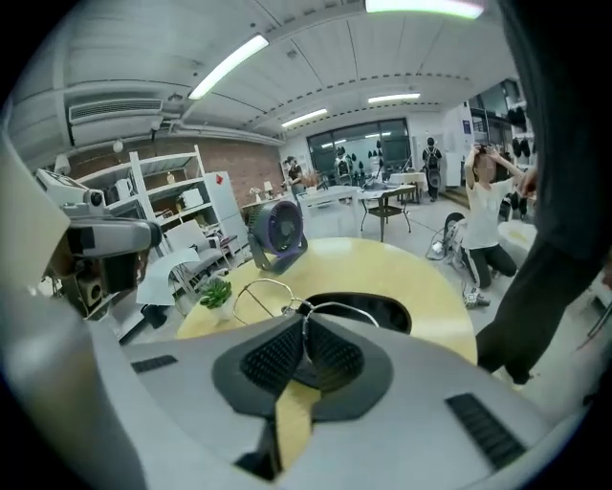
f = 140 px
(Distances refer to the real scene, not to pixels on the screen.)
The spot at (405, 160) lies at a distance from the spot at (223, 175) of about 5.18m.
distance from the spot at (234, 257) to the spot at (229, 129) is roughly 2.84m
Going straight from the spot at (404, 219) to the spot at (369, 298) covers 2.68m.
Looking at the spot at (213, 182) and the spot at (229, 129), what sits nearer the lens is the spot at (213, 182).
